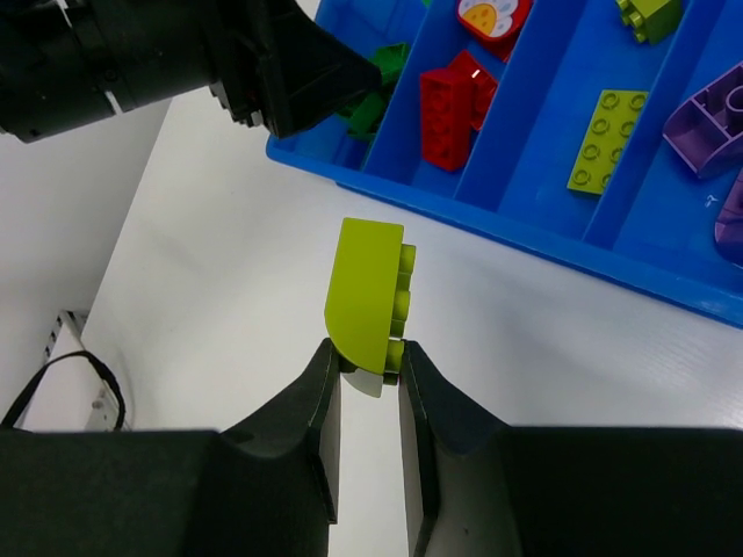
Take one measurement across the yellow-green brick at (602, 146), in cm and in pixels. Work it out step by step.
True size ≈ 6.4 cm
Edges: (584, 192), (625, 91)
Apparent size = √((625 - 584)² + (192 - 91)²) = 109 px
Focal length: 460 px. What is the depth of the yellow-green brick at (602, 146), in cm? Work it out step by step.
Depth = focal length · true size / apparent size = 460 · 6.4 / 109 = 27.0 cm
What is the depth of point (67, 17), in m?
0.215
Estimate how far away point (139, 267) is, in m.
0.640
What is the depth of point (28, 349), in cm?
78.0
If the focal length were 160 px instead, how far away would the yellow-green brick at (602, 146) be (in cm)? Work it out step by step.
Depth = focal length · true size / apparent size = 160 · 6.4 / 109 = 9.4 cm
